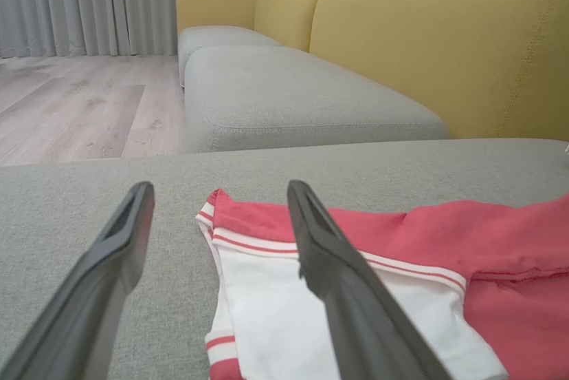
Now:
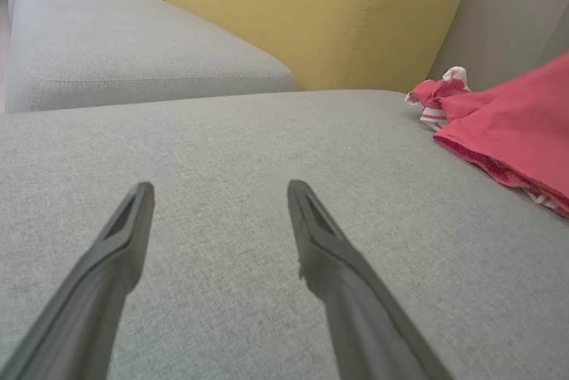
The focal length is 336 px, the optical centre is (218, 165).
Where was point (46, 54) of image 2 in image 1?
[222, 106]
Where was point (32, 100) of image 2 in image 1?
[212, 142]
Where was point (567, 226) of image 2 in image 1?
out of view
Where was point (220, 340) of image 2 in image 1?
hidden
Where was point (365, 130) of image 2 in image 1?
[516, 179]
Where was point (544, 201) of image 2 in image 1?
out of view
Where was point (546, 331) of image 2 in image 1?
out of view
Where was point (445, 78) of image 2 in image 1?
out of view
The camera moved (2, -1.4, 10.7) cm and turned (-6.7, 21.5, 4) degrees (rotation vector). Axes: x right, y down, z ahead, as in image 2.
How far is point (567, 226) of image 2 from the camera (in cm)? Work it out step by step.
Same point in image 1: out of view, so can't triangulate
Depth by eye: about 26.8 cm
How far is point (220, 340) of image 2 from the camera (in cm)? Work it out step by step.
Same point in image 1: hidden, so can't triangulate
Depth by eye: about 14.3 cm
